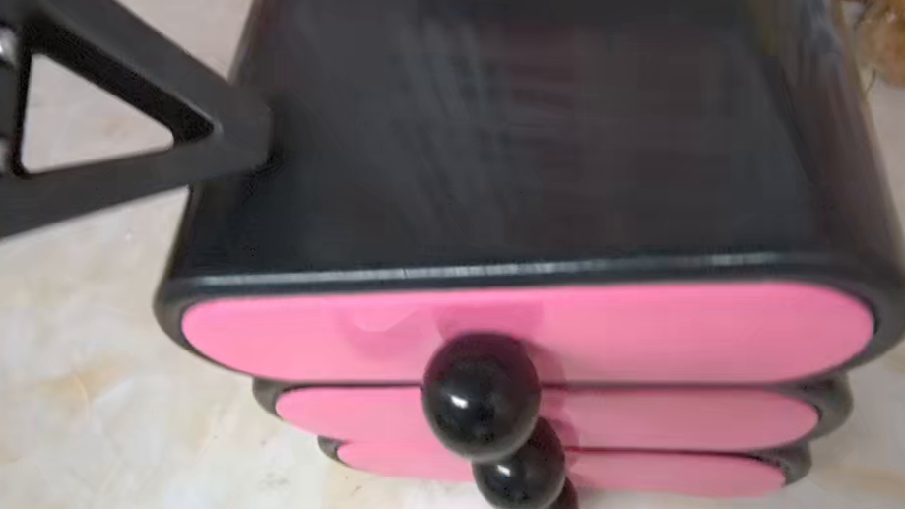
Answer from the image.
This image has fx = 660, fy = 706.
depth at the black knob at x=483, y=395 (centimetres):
15.8
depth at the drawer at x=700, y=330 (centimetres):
15.4
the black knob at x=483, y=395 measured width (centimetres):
2.8
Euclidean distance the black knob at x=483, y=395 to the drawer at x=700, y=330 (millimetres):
52
